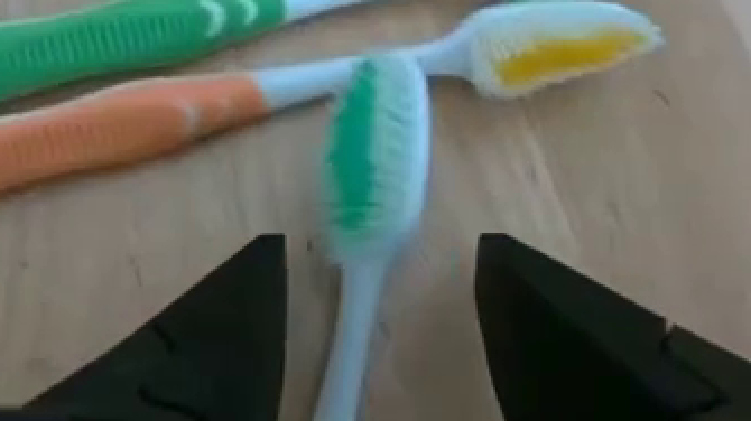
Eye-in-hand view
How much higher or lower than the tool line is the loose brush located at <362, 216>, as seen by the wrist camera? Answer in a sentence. You need 0.4 inches up.
